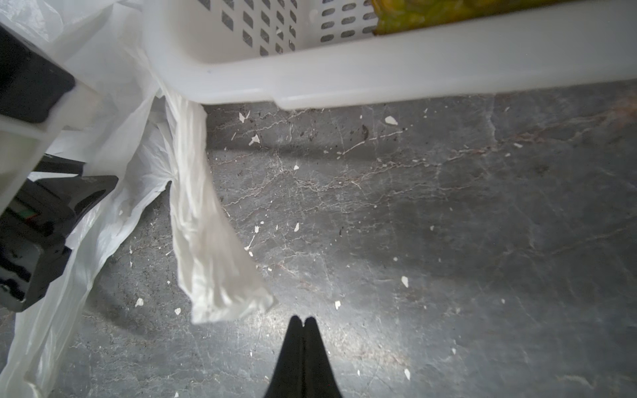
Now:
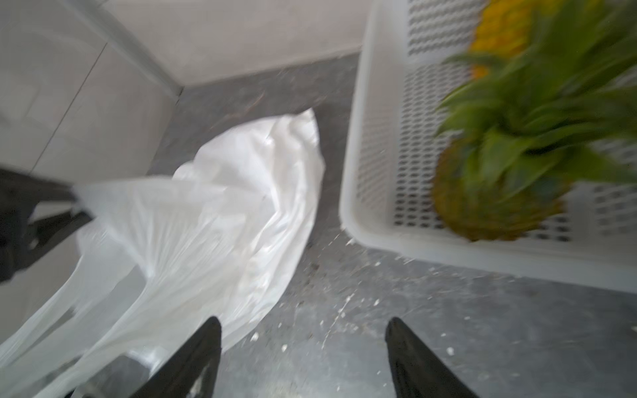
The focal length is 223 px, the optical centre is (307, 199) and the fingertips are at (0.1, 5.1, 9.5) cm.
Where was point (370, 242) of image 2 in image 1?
[207, 90]
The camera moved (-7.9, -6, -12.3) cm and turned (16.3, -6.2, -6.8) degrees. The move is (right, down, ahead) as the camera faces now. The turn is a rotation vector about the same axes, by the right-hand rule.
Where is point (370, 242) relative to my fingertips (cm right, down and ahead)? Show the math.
Match in image 1: (207, 90)
Lens distortion: small
With the camera's turn undone = (207, 90) rotated by (-16.3, 6.2, 6.8) degrees = (251, 155)
Disparity in x = 251 - 370 = -119 px
Pixels from centre = 251 - 307 = -56 px
Depth = (focal length * move right - pixels from centre * move ahead) / disparity = (223 * (-7.9) - (-56) * (-12.3)) / (-119) = (-1761.7 - 688.8) / (-119) = -2450.5 / (-119) = 20.6 cm
Right of the camera ≈ 5.8 cm
Down from the camera ≈ 3.7 cm
From the fingertips = (right, down, depth) - fingertips = (5.8, 3.7, 20.6) - (0.1, 5.1, 9.5) = (5.7, -1.4, 11.1) cm
If I closed now, would that point be between the fingertips? no
